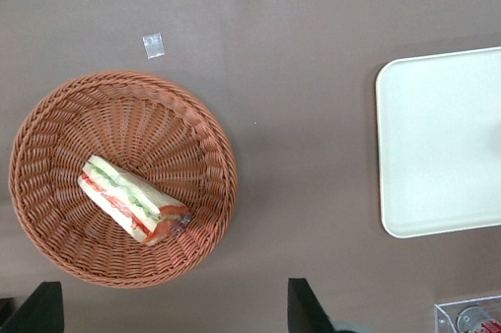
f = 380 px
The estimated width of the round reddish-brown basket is 29.6cm.
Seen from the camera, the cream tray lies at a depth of 55.5cm.
